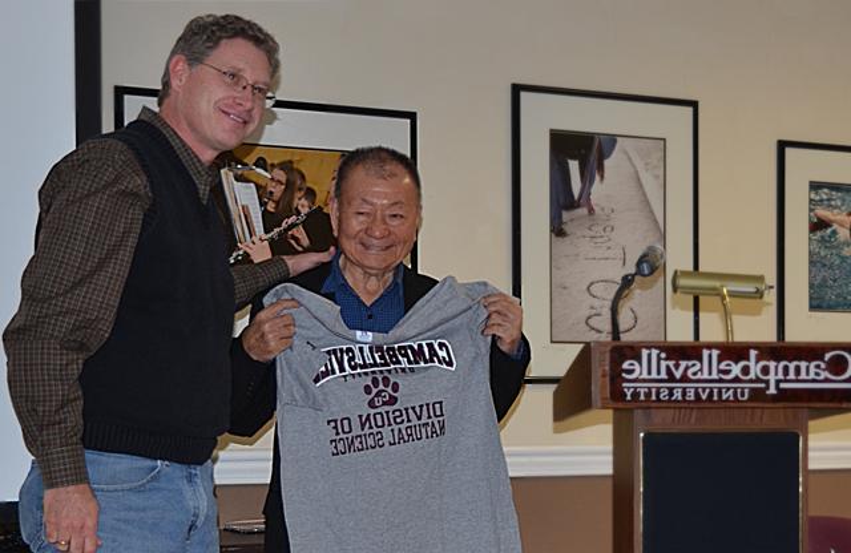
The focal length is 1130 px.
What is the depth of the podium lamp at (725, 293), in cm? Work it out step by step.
Edges: (672, 288), (772, 288)
Physical span ≈ 23.6 cm
Span in the image = 772 − 672 = 100 px
Depth = focal length × physical span ÷ span in the image = 1130 × 23.6 ÷ 100 = 266.7 cm
